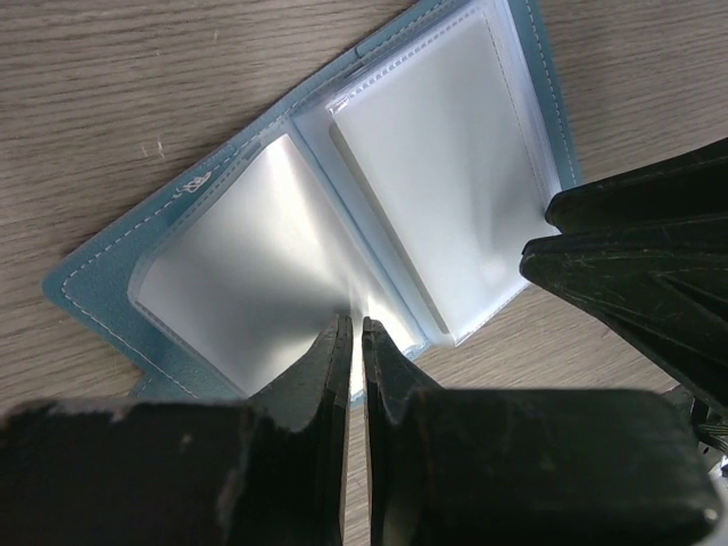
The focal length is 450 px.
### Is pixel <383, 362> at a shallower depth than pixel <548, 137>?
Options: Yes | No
Yes

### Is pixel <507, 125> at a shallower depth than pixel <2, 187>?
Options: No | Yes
No

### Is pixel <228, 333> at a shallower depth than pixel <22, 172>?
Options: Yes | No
No

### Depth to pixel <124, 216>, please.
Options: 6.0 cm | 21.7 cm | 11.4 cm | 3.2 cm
11.4 cm

